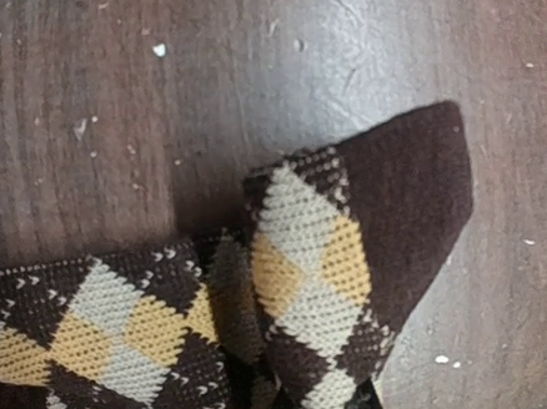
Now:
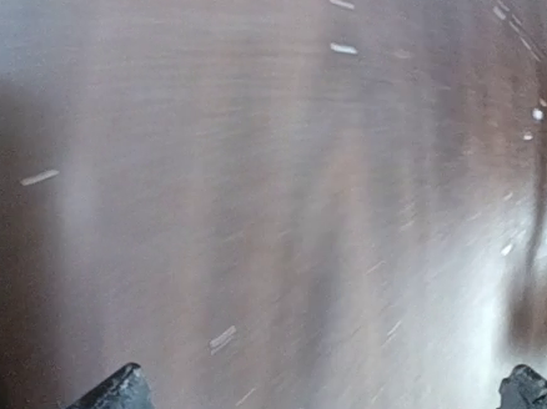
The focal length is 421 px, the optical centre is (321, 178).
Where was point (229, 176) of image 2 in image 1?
out of view
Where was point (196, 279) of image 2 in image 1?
out of view
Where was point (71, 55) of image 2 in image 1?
out of view
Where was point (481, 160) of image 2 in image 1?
out of view
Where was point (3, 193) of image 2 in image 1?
out of view
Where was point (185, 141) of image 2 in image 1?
out of view
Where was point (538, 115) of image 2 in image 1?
out of view
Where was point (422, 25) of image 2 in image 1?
out of view
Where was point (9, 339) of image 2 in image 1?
out of view
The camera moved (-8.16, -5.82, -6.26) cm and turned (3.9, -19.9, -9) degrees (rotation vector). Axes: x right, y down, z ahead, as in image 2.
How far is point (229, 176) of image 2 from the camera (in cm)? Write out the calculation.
Same point in image 1: out of view, so can't triangulate
Depth ≈ 17.4 cm
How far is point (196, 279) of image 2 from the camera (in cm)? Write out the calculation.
Same point in image 1: out of view, so can't triangulate
Depth ≈ 17.1 cm
